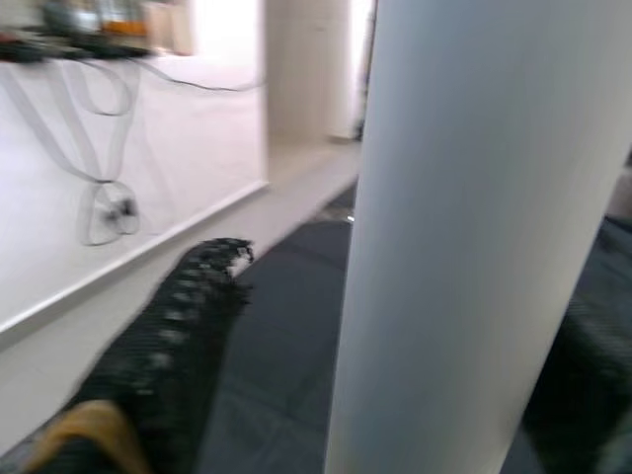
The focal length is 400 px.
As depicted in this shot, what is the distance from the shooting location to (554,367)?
6.6 centimetres

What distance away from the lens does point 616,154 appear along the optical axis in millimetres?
60

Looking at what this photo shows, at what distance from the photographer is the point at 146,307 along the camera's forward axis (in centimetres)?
6.9

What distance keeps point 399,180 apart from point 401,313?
2.1cm

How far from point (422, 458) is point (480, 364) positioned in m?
0.02

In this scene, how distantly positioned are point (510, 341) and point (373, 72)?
46mm

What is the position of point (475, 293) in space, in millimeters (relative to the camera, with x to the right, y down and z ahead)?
(22, 9, 58)

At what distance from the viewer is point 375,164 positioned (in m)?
0.06

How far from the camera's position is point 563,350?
0.06 m

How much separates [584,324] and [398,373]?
0.099 feet

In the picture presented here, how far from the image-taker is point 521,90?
5.5cm

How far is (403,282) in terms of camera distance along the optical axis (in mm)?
62

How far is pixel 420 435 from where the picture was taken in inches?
2.69

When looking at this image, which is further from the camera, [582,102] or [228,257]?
[228,257]

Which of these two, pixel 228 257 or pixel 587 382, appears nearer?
pixel 587 382

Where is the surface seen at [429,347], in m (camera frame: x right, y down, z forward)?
(0.017, 0.017, 0.062)

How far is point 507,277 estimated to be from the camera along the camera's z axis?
5.8 centimetres

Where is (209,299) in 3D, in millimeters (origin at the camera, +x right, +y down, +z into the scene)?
(-20, 12, 73)

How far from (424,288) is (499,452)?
0.04 m
